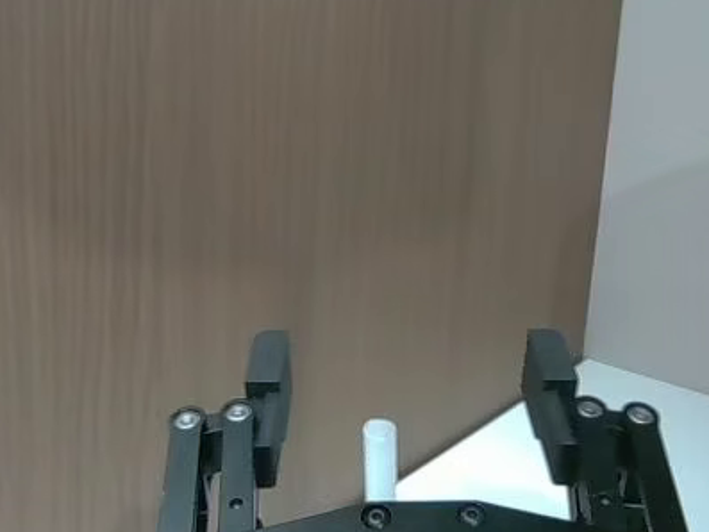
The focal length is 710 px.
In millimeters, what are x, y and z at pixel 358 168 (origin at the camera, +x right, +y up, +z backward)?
(2, 54, -390)

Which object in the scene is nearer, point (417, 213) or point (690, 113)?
point (417, 213)

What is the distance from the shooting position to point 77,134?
263 millimetres

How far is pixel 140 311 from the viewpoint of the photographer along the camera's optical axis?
30.4cm

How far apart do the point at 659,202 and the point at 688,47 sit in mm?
145

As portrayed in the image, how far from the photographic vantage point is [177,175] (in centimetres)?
29.9

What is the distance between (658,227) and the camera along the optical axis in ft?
2.171

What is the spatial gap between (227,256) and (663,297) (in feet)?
1.634

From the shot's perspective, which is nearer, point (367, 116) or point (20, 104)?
point (20, 104)

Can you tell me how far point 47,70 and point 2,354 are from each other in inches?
4.11

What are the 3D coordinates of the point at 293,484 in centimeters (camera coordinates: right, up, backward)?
(-3.5, -12.7, -42.2)

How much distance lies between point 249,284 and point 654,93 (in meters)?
0.472

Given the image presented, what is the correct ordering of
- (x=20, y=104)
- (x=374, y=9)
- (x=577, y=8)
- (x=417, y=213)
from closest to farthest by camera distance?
(x=20, y=104)
(x=374, y=9)
(x=417, y=213)
(x=577, y=8)

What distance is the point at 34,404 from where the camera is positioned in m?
0.280

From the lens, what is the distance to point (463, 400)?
55.8 cm

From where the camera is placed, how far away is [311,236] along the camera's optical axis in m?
0.372

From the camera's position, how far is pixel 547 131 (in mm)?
569

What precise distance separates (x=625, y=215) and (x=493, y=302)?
0.212 metres

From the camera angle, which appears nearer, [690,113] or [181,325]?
[181,325]

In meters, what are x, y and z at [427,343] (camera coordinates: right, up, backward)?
(0.051, -0.054, -0.495)

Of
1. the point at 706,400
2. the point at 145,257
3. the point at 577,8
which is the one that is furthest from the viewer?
the point at 706,400

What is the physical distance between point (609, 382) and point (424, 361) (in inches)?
12.11

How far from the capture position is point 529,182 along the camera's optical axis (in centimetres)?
56.3
